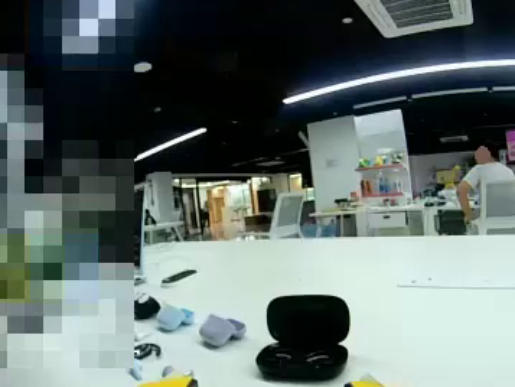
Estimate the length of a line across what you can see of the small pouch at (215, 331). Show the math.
True size ≈ 5.6 cm
Edge pixels: (199, 328), (241, 337)
Size in the image = sqrt((241 - 199)^2 + (337 - 328)^2) = 43 px
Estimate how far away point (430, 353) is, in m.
0.281
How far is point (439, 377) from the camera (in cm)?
23.5
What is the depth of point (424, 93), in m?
4.124
